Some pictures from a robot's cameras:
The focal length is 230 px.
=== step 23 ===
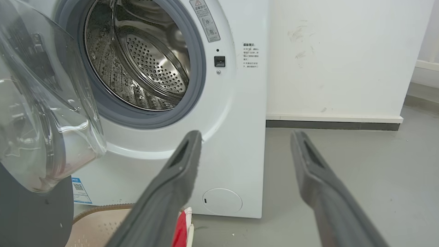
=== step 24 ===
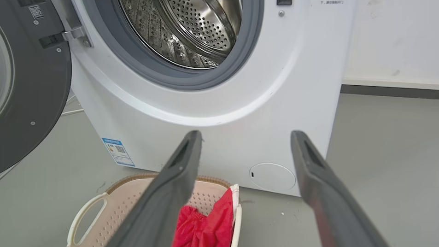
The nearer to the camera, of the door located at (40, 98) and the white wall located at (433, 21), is the door.
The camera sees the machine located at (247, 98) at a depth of 18.0 in.
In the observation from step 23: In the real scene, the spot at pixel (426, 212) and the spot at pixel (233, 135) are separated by 27.3 in, point to point.
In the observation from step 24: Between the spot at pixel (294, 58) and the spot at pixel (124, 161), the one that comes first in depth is the spot at pixel (294, 58).
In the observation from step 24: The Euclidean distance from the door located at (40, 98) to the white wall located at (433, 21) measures 45.4 in.
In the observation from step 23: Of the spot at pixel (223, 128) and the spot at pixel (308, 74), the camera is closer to the spot at pixel (223, 128).
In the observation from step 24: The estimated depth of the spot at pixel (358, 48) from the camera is 33.0 in.
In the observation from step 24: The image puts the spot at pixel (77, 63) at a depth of 21.3 in.
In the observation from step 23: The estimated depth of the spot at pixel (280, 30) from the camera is 37.5 in.
